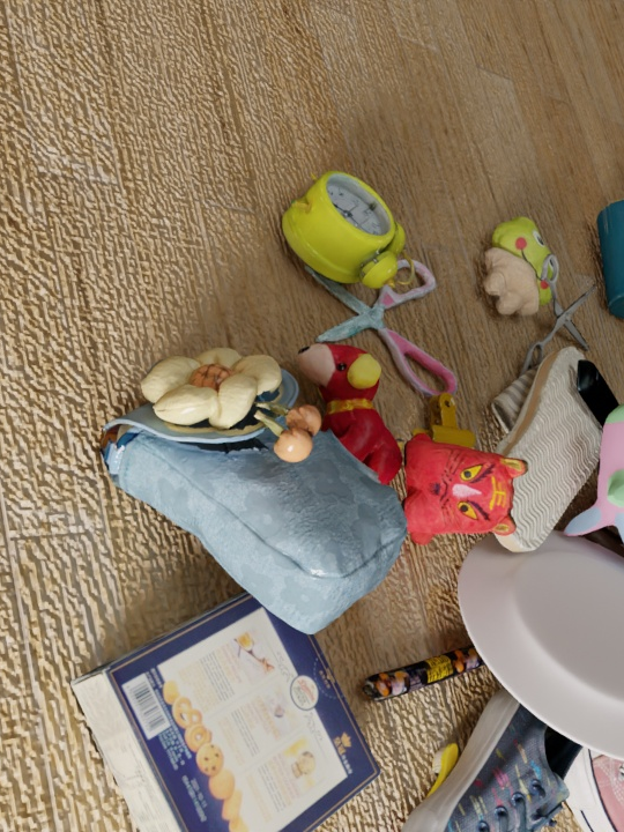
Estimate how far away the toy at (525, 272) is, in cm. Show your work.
Edge pixels: (520, 216), (520, 315)
Physical span parallel to the image plane ~ 9.8 cm
Span in pixels = 315 - 216 = 99 px
Focal length ~ 1060 px
Distance = focal length * physical span / span in pixels = 1060 * 9.8 / 99 = 104.9 cm
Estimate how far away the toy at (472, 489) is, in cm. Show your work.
Edge pixels: (402, 470), (527, 470)
Physical span parallel to the image plane ~ 9.6 cm
Span in pixels = 527 - 402 = 125 px
Distance = focal length * physical span / span in pixels = 1060 * 9.6 / 125 = 81.4 cm
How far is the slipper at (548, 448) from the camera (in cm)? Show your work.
Edge pixels: (579, 371), (496, 535)
Physical span parallel to the image plane ~ 16.6 cm
Span in pixels = sqrt((579 - 496)**2 + (535 - 371)**2) = 184 px
Distance = focal length * physical span / span in pixels = 1060 * 16.6 / 184 = 95.6 cm
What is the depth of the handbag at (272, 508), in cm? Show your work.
Edge pixels: (143, 379), (386, 576)
Physical span parallel to the image plane ~ 19.3 cm
Span in pixels = sqrt((386 - 143)**2 + (576 - 379)**2) = 313 px
Distance = focal length * physical span / span in pixels = 1060 * 19.3 / 313 = 65.4 cm
